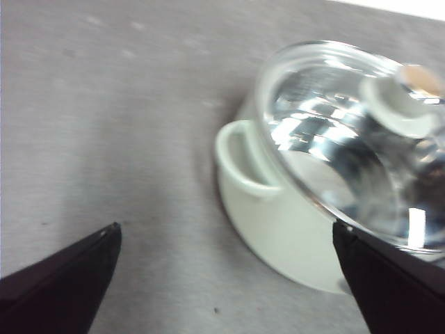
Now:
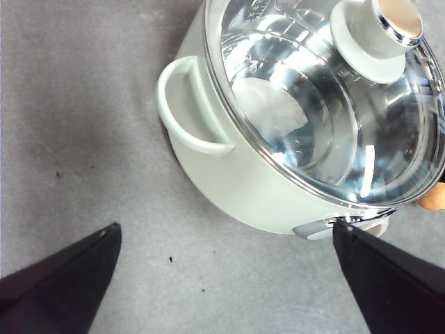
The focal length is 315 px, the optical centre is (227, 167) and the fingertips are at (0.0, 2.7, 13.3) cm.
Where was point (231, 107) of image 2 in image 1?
[276, 153]
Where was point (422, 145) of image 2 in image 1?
out of view
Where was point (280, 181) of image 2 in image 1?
[320, 220]
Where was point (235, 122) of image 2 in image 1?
[281, 167]
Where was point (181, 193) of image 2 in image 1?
[230, 247]
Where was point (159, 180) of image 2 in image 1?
[210, 234]
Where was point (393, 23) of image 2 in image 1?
[417, 89]
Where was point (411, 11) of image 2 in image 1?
[433, 82]
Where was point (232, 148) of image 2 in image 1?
[278, 191]
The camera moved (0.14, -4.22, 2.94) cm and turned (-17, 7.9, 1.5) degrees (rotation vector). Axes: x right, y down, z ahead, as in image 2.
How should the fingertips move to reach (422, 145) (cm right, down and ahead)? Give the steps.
In image 1: out of view, so can't triangulate
Depth ≈ 28.4 cm
Right of the camera ≈ 17.4 cm
Down from the camera ≈ -2.0 cm
From the fingertips = (right, down, depth) - fingertips = (17.4, -2.0, 28.4) - (0.0, 2.7, 13.3) = (17.4, -4.7, 15.1) cm
Is that point where the fingertips would close? no
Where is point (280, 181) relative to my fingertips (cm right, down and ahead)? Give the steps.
In image 1: (320, 220)
Lens distortion: small
Without the rotation = (320, 220) rotated by (17, -7.9, -1.5) degrees = (274, 124)
Parallax in y = 124 - 181 = -57 px
Pixels from centre = 124 - 167 = -43 px
Depth = (focal length * move down - pixels from centre * move ahead) / parallax = (315 * (-4.22) - (-43) * 2.94) / (-57) = (-1329.3 - (-126.42)) / (-57) = -1202.88 / (-57) = 21.1 cm
Right of the camera = (x - centre x) * depth / focal length = (280 - 227) * 21.1 / 315 = 3.6 cm
Down from the camera = (y - centre y) * depth / focal length = (181 - 167) * 21.1 / 315 = 0.9 cm
From the fingertips = (right, down, depth) - fingertips = (3.6, 0.9, 21.1) - (0.0, 2.7, 13.3) = (3.6, -1.8, 7.8) cm
Is that point where the fingertips would close? no
